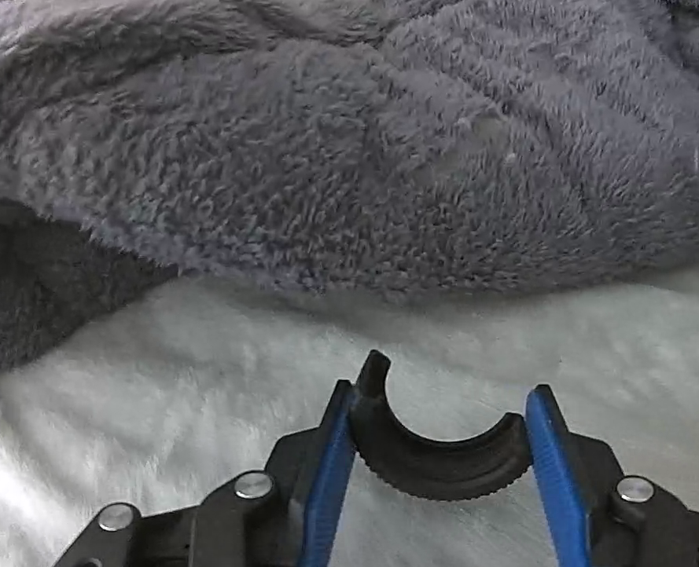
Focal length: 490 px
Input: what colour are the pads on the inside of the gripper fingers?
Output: The pads are blue.
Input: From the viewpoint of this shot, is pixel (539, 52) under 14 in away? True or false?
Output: true
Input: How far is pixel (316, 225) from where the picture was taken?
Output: roughly 5.3 in
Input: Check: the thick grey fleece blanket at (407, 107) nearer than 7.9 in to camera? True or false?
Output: true
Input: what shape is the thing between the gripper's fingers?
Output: A half ring, like a C or U
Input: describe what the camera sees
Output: A gripper with blue-padded fingers holds a black curved piece over a pale soft cloth, with a fluffy grey blanket bunched up behind it.
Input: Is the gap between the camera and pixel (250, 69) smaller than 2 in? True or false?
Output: false
